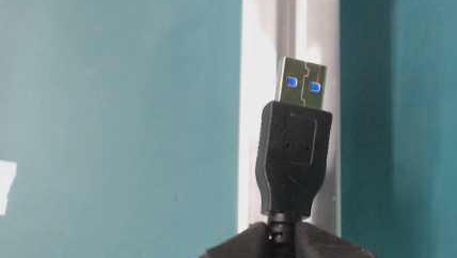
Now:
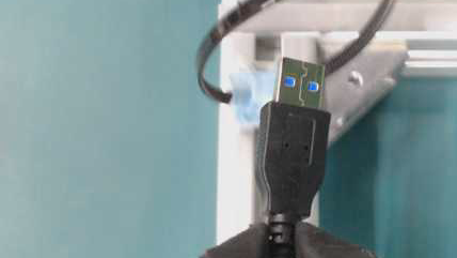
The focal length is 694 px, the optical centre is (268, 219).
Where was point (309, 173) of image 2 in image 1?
moved
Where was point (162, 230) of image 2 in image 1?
[183, 53]
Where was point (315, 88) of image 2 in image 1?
moved
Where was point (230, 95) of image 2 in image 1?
out of view
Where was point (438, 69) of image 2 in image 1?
out of view
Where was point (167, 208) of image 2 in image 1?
[187, 33]
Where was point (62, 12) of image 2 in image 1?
out of view
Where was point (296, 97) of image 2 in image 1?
moved
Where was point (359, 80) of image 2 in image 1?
out of view
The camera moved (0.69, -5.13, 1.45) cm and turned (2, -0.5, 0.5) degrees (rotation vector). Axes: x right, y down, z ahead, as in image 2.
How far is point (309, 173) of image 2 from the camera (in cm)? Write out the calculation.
Same point in image 1: it moved, so can't triangulate
Estimated depth ≈ 16.2 cm
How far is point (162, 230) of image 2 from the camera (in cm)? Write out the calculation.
Same point in image 1: (183, 53)
Lens distortion: small
With the camera's turn undone = (183, 53) rotated by (-2, 0.5, -0.5) degrees = (188, 79)
Shift in y = 79 - 230 = -151 px
Pixels from centre = 79 - 219 = -140 px
Depth = (focal length * move down - pixels from centre * move ahead) / shift = (694 * (-5.13) - (-140) * 1.45) / (-151) = (-3560.22 - (-203)) / (-151) = -3357.22 / (-151) = 22.2 cm
